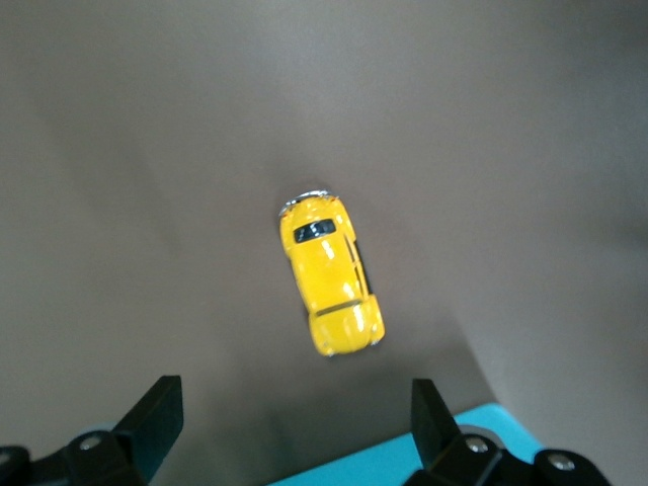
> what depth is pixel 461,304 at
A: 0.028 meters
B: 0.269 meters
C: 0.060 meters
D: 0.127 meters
B
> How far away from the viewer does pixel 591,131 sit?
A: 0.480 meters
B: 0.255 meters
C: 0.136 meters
B
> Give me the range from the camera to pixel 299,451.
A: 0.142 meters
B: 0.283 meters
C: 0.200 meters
B
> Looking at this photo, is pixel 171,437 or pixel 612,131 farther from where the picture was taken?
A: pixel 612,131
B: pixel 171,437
A
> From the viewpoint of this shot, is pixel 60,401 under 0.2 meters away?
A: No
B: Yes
A
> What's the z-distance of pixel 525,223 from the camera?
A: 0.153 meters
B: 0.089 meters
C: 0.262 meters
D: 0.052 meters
C
